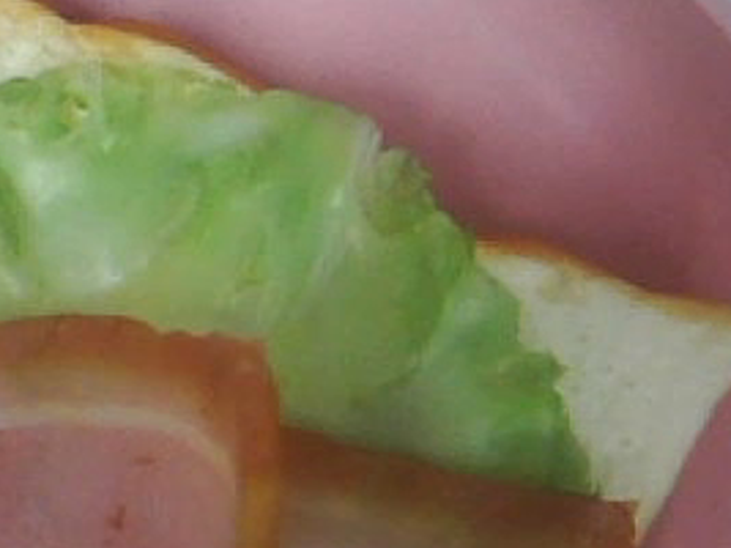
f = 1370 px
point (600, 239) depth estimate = 189 mm.
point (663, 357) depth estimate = 177 mm.
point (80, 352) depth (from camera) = 160 mm.
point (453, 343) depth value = 170 mm.
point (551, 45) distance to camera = 184 mm.
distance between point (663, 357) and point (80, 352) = 73 mm.
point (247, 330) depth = 166 mm.
